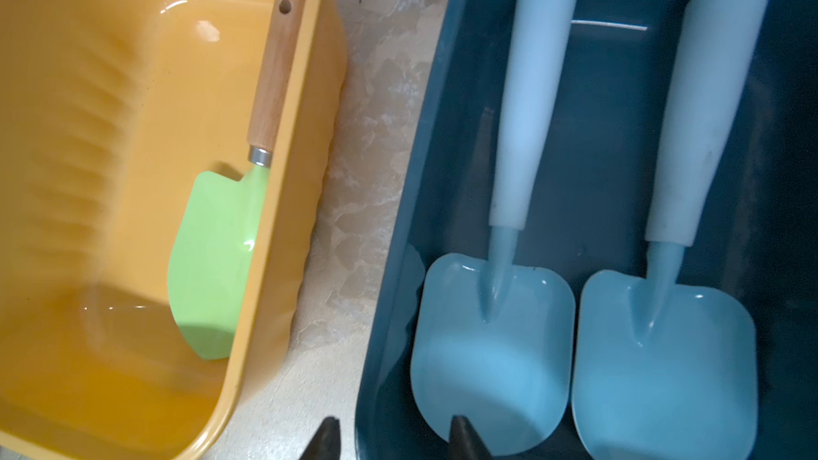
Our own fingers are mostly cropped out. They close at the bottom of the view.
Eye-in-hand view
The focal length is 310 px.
Current distance from fingertips to the dark blue storage box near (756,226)?
Answer:
18.6 centimeters
The wooden handle near (279,66) or the light blue shovel near (666,372) — which is the hand nearer to?
Answer:
the light blue shovel
